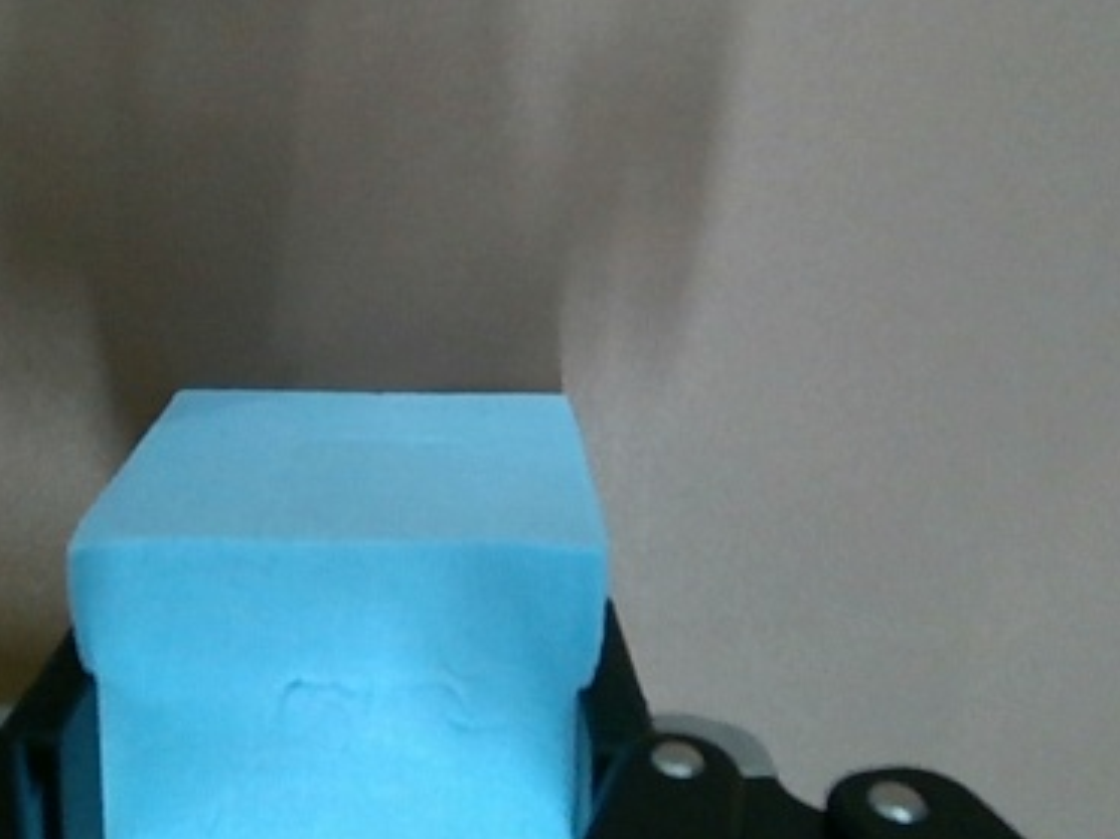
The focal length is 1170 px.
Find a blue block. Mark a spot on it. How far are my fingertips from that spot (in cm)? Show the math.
Where the fingertips would meet: pixel (349, 693), depth ≈ 16.4 cm
Blue block: pixel (342, 593), depth ≈ 13.0 cm
Ahead = object depth - fingertip depth = 13.0 - 16.4 = -3.4 cm
Right of the fingertips ≈ 0.1 cm
Down from the fingertips ≈ -2.4 cm
Straight-line distance = sqrt(ahead^2 + right^2 + down^2) = sqrt((-3.4)^2 + 0.1^2 + (-2.4)^2) = 4.2 cm
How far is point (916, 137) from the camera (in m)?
0.17
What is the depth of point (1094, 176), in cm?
17.6
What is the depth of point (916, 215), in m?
0.18
